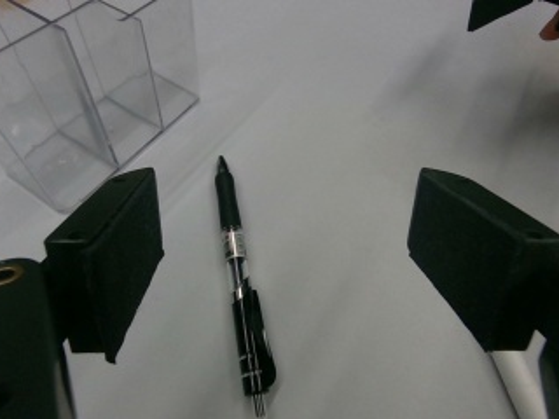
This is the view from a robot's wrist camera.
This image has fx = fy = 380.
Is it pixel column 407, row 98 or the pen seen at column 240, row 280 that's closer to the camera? the pen seen at column 240, row 280
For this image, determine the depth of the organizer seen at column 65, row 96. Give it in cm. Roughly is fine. 17 cm
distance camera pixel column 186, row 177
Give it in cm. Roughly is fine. 24 cm
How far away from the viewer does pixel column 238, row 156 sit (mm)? 254 mm
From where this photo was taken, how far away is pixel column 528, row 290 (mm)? 77 mm
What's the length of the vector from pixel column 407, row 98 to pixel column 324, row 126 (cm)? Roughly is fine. 8 cm
